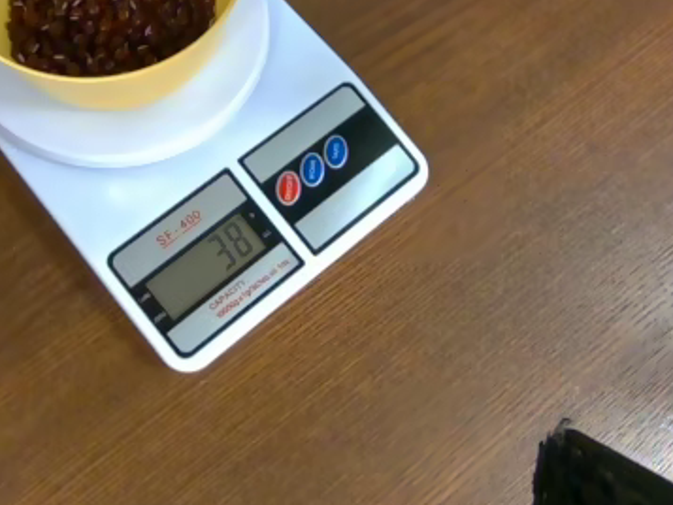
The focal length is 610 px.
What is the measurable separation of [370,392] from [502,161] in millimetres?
136

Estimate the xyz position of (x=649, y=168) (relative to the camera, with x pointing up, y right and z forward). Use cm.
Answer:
(4.3, 15.9, 33.4)

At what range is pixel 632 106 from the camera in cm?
34.3

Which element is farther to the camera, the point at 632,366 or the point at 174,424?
the point at 632,366

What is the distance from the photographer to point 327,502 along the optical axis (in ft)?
0.866

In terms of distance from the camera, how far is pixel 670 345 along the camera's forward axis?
310 millimetres

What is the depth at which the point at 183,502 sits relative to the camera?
0.254 meters

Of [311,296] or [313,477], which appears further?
[311,296]

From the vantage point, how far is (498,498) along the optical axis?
277 mm

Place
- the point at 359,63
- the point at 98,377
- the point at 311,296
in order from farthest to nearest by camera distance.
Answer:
the point at 359,63 → the point at 311,296 → the point at 98,377

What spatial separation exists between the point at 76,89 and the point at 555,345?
0.780 ft

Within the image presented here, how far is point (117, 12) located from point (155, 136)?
57 millimetres

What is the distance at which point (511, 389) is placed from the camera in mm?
291

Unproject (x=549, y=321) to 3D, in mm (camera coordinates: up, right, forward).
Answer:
(-32, 99, 303)

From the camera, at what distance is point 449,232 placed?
306 millimetres

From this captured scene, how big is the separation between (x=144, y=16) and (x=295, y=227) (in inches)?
4.49

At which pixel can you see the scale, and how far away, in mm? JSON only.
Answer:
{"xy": [308, 183], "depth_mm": 281}

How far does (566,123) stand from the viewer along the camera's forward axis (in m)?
0.334
